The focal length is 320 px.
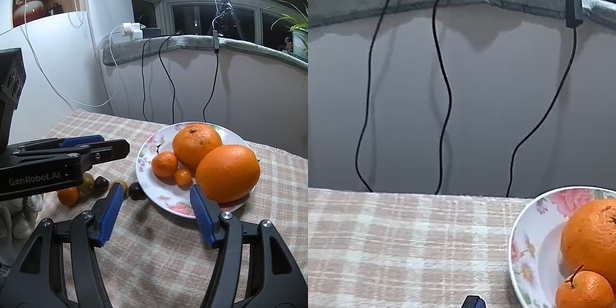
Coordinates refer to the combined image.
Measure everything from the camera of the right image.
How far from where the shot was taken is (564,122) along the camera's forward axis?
0.451m

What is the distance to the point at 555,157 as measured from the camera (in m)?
0.484

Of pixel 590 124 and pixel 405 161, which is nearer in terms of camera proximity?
pixel 590 124

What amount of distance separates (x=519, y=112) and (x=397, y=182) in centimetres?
22.1

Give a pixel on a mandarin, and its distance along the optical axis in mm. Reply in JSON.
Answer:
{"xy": [584, 300], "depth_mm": 163}

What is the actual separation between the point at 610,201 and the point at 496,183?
30.8 centimetres

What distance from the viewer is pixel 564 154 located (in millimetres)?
480

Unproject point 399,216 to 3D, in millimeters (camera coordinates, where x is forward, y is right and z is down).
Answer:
(262, -54, 50)

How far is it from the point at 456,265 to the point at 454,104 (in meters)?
0.264

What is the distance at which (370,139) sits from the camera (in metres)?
0.468

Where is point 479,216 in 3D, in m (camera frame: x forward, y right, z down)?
(0.271, 0.015, 0.054)

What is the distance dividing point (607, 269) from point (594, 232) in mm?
26

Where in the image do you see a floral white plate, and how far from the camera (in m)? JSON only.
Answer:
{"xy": [529, 251], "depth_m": 0.209}

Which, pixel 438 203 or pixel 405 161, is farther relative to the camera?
pixel 405 161

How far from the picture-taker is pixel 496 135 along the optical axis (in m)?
0.466

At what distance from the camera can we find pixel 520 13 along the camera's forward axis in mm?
368

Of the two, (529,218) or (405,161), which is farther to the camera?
(405,161)

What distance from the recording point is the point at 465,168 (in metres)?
0.497

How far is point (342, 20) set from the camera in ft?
1.201
